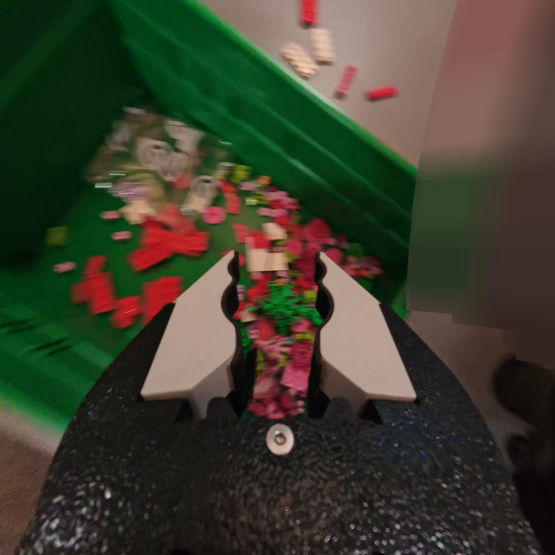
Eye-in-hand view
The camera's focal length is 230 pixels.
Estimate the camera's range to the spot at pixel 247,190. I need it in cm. Close to 21.7 centimeters.
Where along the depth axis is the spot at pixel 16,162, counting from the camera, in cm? 14.8 centimeters from the camera.
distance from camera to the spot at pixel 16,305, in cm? It's about 14.8 centimeters away.
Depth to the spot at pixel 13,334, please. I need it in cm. Depth: 13.0 centimeters.
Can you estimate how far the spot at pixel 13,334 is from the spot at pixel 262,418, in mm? Estimated: 178 millimeters.
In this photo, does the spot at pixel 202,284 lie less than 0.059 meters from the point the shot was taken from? No.
